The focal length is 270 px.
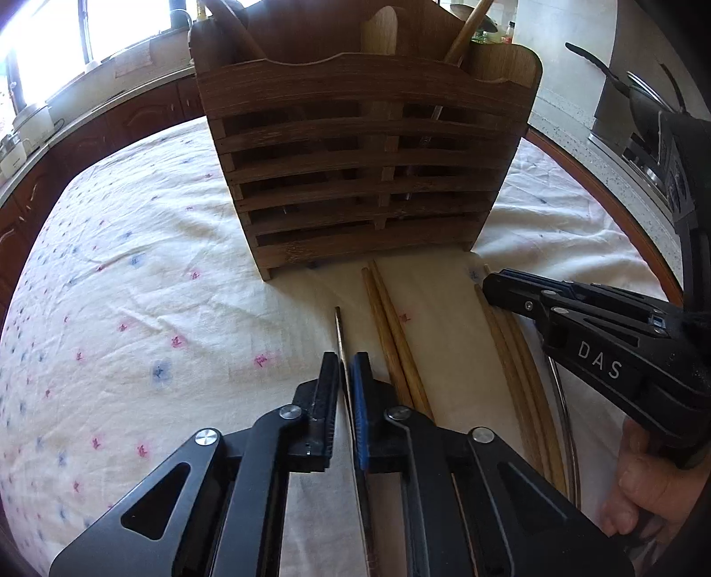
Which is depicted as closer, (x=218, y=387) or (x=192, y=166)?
(x=218, y=387)

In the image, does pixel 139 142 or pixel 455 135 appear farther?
pixel 139 142

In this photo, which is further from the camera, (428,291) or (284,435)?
(428,291)

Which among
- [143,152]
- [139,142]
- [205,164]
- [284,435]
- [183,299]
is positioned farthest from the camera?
[139,142]

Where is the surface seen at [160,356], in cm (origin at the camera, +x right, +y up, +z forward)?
(-10.1, -3.6, 12.5)

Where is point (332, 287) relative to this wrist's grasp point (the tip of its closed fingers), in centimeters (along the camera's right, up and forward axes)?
(-0.5, 3.7, 2.3)

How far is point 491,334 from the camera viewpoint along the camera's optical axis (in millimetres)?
138

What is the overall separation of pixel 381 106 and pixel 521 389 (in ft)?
0.495

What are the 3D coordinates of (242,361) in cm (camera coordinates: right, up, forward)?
(-4.9, -3.5, 12.7)

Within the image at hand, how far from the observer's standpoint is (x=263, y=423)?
0.235ft

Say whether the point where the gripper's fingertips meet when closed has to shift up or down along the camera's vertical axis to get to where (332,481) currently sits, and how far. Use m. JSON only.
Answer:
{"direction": "down", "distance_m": 0.046}

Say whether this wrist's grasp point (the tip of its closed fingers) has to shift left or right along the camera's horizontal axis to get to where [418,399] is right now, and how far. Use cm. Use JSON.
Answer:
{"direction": "right", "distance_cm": 3.5}

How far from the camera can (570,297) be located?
10.8cm

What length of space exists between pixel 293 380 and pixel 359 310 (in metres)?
0.050

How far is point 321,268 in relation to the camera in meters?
0.161

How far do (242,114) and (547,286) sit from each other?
0.165 meters

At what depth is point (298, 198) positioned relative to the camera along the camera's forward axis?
0.117 meters

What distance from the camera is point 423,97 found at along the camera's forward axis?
0.085 metres

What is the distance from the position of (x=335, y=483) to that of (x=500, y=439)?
0.071m

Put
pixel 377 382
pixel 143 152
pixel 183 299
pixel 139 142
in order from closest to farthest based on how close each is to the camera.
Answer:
pixel 377 382 < pixel 183 299 < pixel 143 152 < pixel 139 142

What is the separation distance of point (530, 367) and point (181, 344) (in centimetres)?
19.4

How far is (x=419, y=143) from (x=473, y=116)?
0.099 feet

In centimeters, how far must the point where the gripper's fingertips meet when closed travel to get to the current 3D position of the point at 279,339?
3.3

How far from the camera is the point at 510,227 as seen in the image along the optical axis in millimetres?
191

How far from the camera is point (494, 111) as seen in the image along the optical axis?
91 mm

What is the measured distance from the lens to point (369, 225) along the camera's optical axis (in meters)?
0.144

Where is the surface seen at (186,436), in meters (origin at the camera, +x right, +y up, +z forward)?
(-0.075, -0.069, 0.103)
